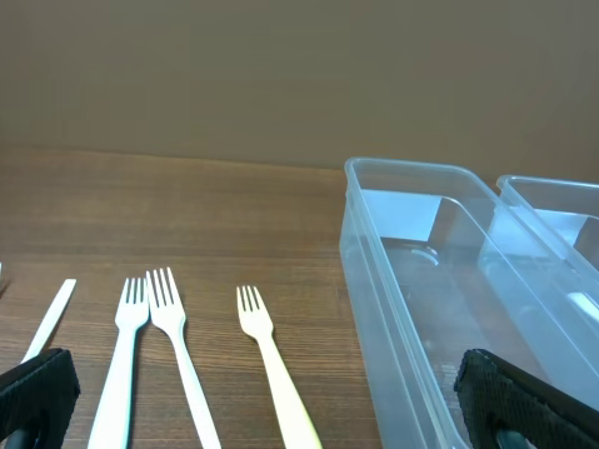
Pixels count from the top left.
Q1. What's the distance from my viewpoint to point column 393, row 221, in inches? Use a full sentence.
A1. The picture puts point column 393, row 221 at a depth of 17.8 inches.

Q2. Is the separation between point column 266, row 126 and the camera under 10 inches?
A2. No

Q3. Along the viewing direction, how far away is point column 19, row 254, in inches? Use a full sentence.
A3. From the lens, point column 19, row 254 is about 14.7 inches away.

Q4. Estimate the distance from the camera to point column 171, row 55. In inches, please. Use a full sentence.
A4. From the viewpoint of this photo, point column 171, row 55 is 20.9 inches away.

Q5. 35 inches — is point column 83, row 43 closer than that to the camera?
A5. Yes

